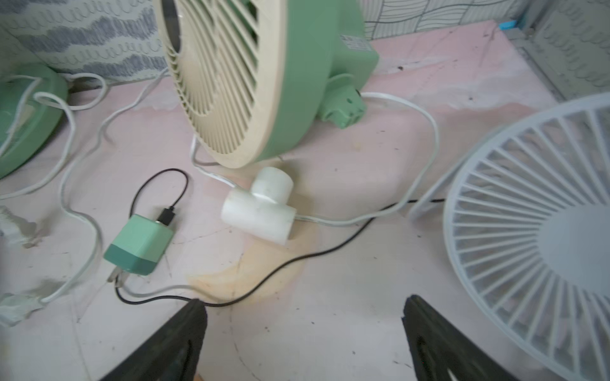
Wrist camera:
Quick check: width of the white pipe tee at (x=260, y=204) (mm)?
59 mm
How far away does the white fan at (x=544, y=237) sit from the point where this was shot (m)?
0.116 m
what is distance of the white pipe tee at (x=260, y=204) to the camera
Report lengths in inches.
7.3 in
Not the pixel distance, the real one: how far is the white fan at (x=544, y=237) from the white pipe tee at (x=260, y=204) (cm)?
18.1 cm
